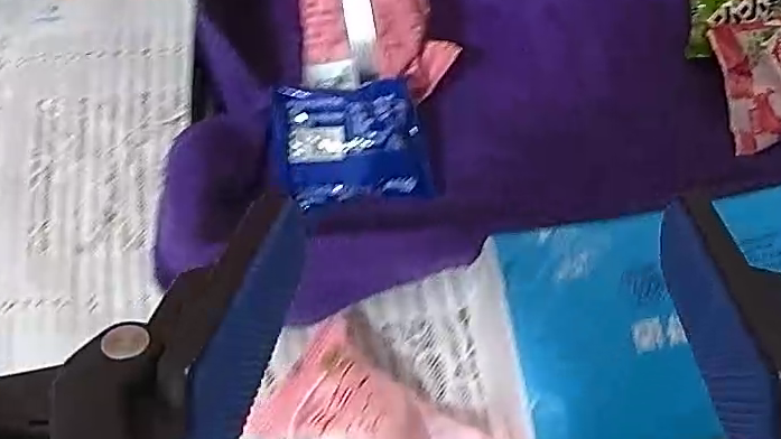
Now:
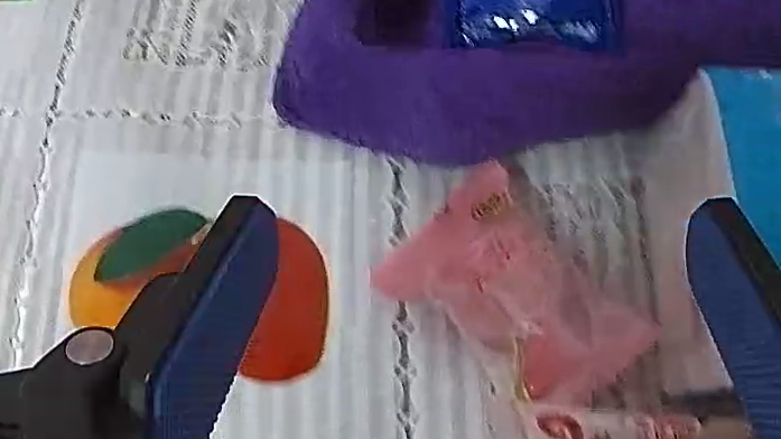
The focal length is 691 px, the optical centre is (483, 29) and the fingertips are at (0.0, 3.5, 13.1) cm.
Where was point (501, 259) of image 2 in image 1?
[346, 401]
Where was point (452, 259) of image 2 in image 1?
[307, 405]
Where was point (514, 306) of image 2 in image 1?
[363, 436]
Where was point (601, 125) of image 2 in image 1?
[427, 267]
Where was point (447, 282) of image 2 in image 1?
[306, 425]
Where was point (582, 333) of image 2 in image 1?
out of view
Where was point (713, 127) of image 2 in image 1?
[499, 290]
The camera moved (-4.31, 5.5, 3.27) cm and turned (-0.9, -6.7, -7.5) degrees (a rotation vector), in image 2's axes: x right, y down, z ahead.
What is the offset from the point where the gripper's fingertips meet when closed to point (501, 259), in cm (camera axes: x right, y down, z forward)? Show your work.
In image 1: (346, 401)
Lens distortion: too large to triangulate
Depth by eye ≈ 18.2 cm
Right of the camera ≈ 0.5 cm
Down from the camera ≈ 6.3 cm
From the fingertips = (right, down, depth) − fingertips = (0.5, 6.3, 18.2) − (0.0, 3.5, 13.1) = (0.5, 2.8, 5.1) cm
Would closing now pinch that exact spot? no
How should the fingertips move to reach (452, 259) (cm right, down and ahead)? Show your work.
In image 1: (307, 405)
Lens distortion: too large to triangulate
Depth by eye ≈ 18.0 cm
Right of the camera ≈ -0.8 cm
Down from the camera ≈ 6.2 cm
From the fingertips = (right, down, depth) − fingertips = (-0.8, 6.2, 18.0) − (0.0, 3.5, 13.1) = (-0.8, 2.7, 4.9) cm
Would closing now pinch that exact spot? no
